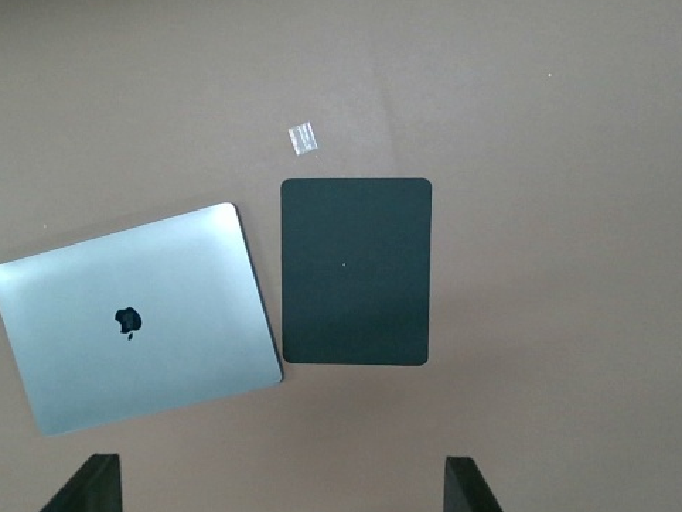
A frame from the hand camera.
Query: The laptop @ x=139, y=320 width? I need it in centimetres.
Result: 20.5 cm
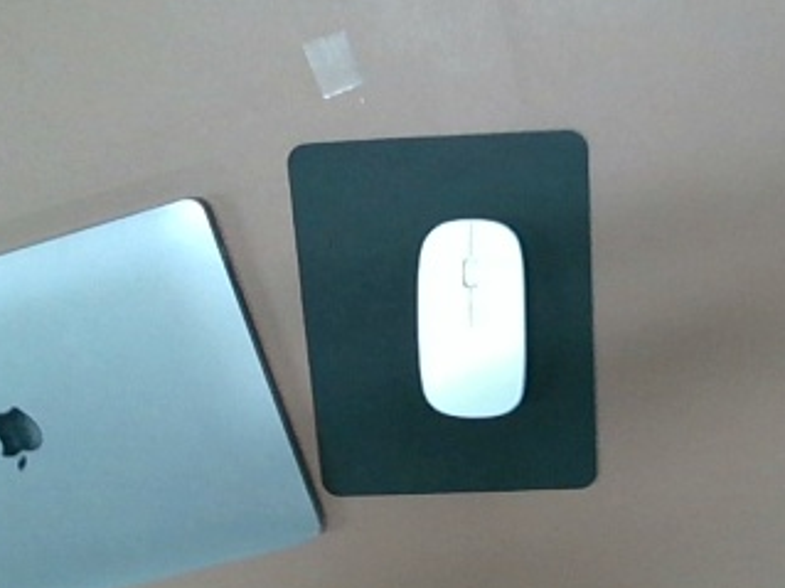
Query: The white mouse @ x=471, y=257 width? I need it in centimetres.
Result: 5.4 cm
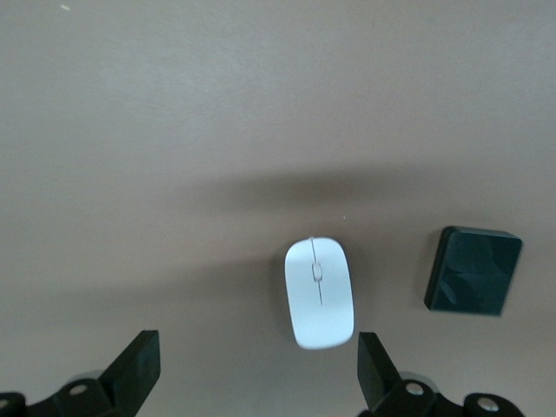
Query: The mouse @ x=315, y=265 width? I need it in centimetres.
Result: 6.0 cm
